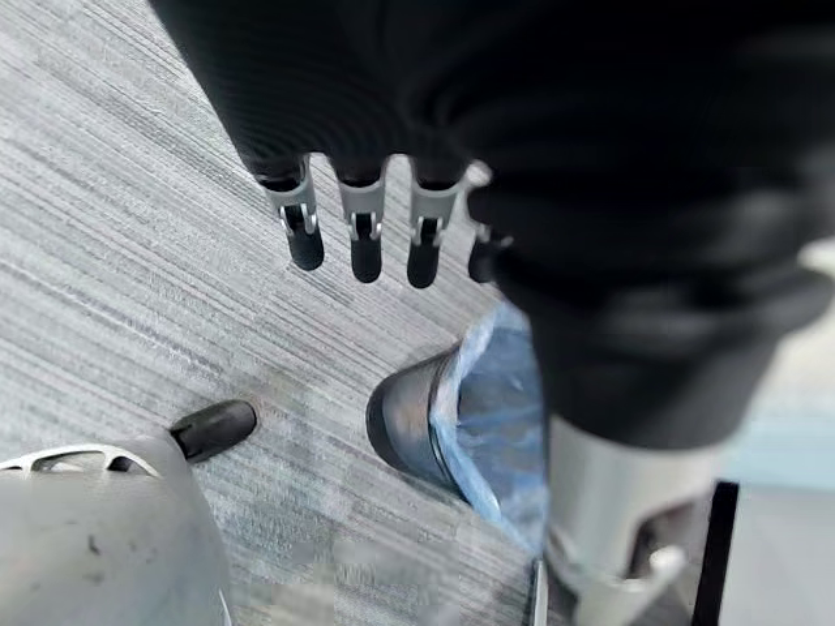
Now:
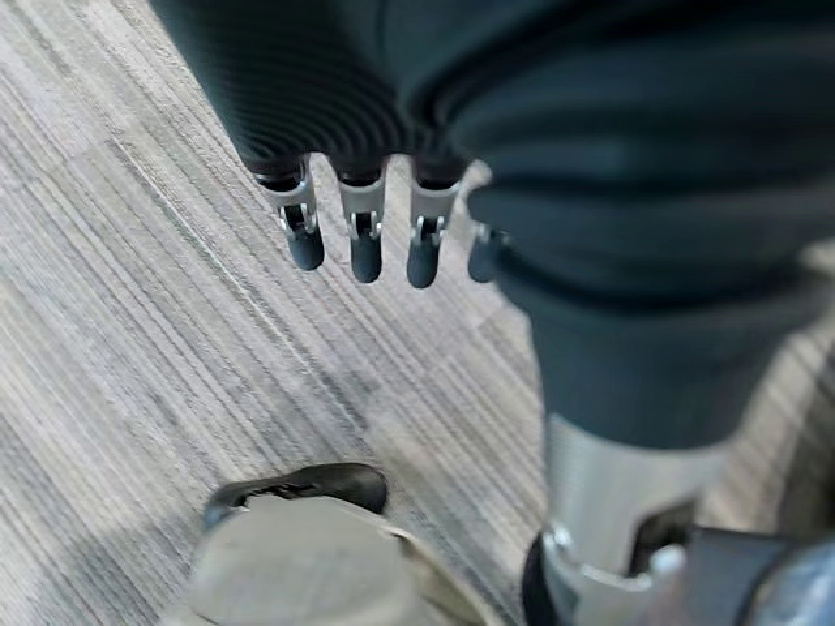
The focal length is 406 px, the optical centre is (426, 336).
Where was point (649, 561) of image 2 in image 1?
on the gripper
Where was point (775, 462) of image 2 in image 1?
hidden
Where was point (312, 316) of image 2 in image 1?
[141, 299]
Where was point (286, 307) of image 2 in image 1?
[114, 299]
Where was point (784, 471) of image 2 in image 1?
hidden
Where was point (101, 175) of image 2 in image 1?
out of view
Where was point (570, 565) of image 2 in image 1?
on the gripper
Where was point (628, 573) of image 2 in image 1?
on the gripper
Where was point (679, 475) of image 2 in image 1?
on the gripper
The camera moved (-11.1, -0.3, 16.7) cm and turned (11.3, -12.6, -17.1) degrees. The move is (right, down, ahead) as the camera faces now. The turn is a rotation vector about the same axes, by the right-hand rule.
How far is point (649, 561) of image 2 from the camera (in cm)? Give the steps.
Match in image 1: it moves with the camera, so can't triangulate
Estimated depth ≈ 10.7 cm
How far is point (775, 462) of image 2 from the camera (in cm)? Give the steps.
Match in image 1: hidden, so can't triangulate
Estimated depth ≈ 55.6 cm
